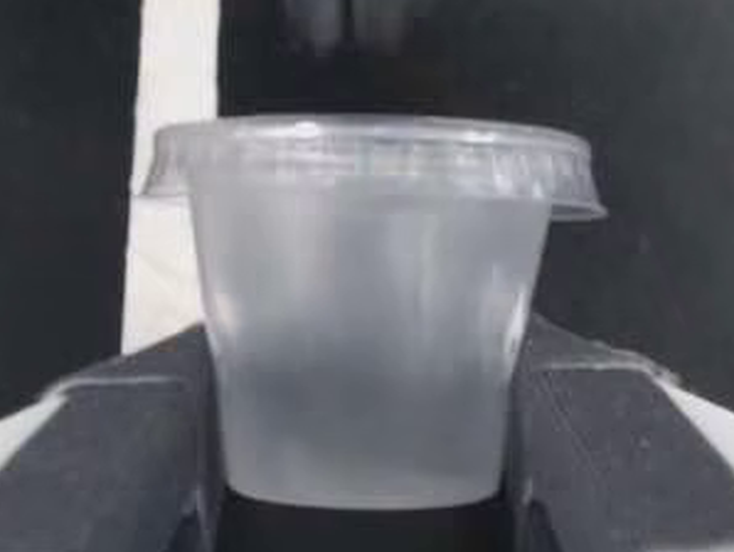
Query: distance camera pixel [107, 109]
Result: 0.176 metres
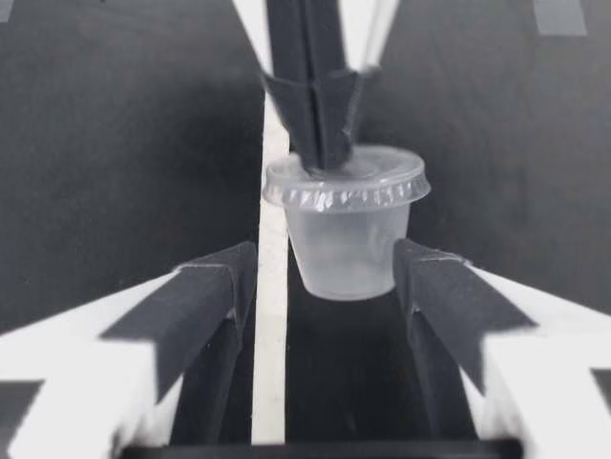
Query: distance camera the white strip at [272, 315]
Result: 0.178 metres
